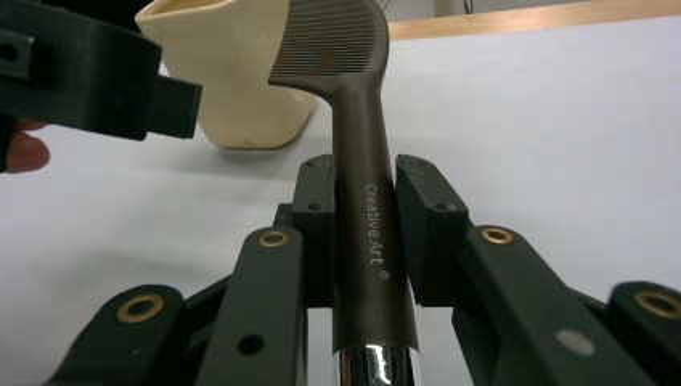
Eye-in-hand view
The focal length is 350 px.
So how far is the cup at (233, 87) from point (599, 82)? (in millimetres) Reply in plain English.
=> The actual distance between the cup at (233, 87) and point (599, 82) is close to 259 millimetres.
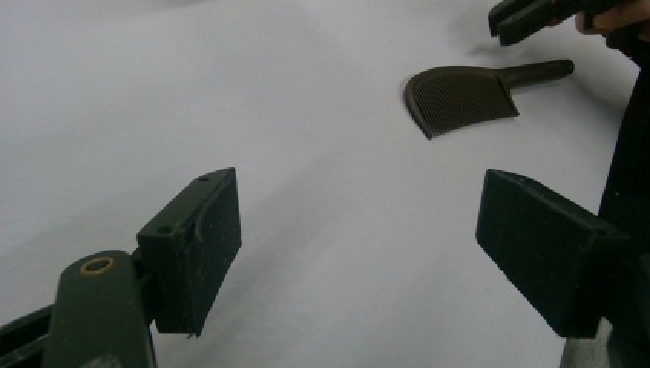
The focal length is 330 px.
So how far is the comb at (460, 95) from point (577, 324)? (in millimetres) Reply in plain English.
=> The actual distance between the comb at (460, 95) and point (577, 324) is close to 213 millimetres.
